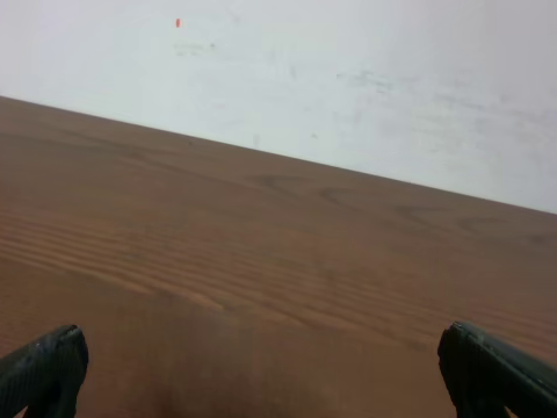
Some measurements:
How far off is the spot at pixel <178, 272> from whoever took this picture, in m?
0.351 meters
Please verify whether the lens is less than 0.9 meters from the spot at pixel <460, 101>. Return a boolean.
true
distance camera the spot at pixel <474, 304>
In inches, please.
15.6 inches
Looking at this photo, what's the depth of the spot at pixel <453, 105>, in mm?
558 millimeters
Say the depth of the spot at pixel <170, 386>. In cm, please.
25.5 centimeters
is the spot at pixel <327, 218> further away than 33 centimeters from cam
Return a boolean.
true
